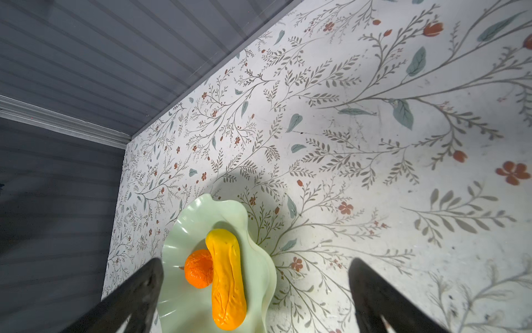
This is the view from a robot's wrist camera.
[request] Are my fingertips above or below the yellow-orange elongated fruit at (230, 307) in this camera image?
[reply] Above
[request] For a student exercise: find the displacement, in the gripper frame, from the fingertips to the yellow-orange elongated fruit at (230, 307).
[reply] Left 3.2 centimetres; down 17.4 centimetres; forward 7.4 centimetres
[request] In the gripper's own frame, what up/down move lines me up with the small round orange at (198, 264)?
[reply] Down 16.8 centimetres
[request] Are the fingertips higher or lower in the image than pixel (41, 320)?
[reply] Higher
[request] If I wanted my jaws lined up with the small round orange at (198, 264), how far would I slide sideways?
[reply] Left 8.5 centimetres
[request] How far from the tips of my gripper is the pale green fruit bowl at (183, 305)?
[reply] 27.8 centimetres
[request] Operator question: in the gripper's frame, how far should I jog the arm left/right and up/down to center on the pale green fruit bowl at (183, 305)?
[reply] Left 11.2 centimetres; down 23.2 centimetres
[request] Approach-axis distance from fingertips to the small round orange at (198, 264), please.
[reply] 12.6 centimetres
